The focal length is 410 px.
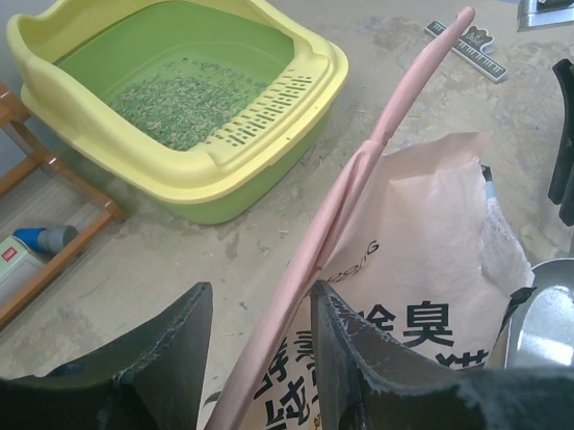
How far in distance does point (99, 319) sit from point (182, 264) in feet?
0.324

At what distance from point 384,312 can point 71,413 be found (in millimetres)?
158

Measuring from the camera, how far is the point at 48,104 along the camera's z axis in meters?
0.436

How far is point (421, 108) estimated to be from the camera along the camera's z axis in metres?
0.518

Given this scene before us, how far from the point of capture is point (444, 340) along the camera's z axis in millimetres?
185

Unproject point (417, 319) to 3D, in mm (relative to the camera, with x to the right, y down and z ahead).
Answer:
(60, 48, 185)

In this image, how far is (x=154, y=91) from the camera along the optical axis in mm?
587

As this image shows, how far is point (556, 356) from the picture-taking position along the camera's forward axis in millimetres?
335

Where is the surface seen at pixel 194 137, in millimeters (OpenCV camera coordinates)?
(-119, -100, 522)

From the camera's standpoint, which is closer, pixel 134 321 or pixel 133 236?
pixel 134 321

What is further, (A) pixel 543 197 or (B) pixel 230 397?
(A) pixel 543 197

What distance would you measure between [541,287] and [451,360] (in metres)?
0.238

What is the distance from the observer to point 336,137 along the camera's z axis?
0.507 m

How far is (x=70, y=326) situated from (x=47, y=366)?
0.041m

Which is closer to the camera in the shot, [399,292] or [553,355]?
[399,292]

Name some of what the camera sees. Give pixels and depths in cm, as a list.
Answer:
- box [184, 171]: 36.1 cm
- litter [179, 93]: 57.2 cm
- small ruler-like strip [475, 47]: 55.8 cm

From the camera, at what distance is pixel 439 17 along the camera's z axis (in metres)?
0.624

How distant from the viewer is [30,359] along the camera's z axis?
38.9 cm
